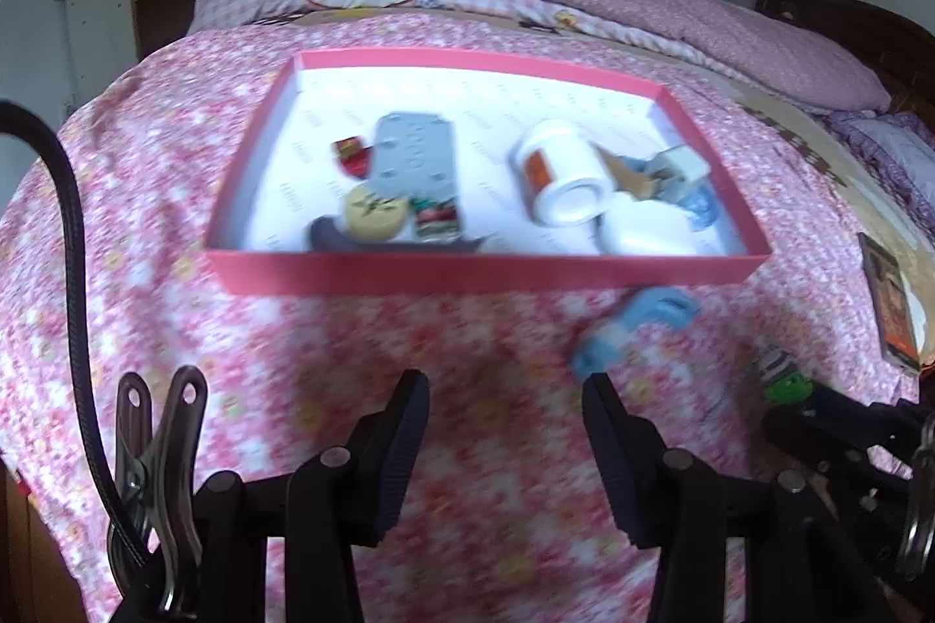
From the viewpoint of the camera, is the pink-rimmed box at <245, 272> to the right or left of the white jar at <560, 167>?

left

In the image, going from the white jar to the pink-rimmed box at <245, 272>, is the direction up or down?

down

